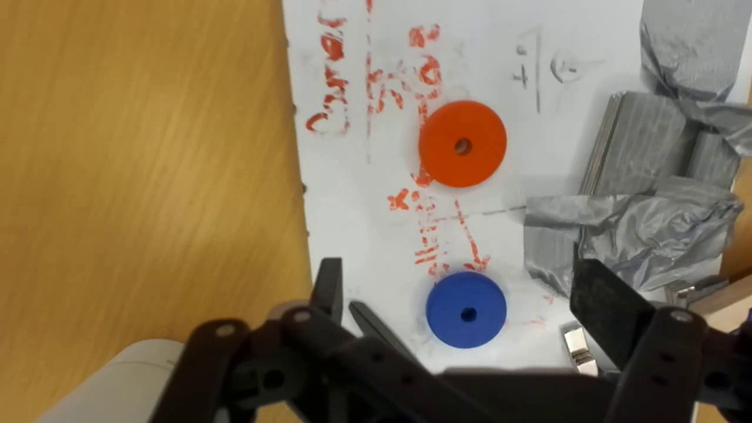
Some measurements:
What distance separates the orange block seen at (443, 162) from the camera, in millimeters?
185 mm
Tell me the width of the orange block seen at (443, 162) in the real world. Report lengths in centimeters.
4 cm
